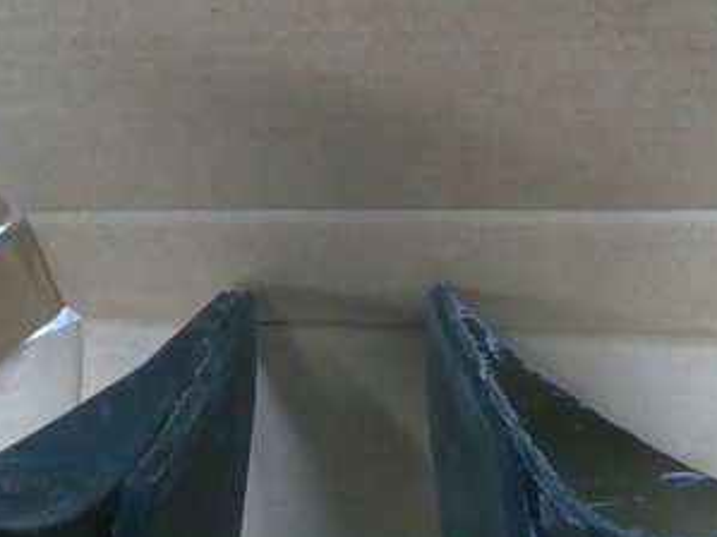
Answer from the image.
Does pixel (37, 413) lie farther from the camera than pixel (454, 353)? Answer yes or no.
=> yes
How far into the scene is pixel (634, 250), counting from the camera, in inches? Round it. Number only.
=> 5
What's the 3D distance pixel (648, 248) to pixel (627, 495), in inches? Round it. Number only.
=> 3
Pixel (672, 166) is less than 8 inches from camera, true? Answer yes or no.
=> yes
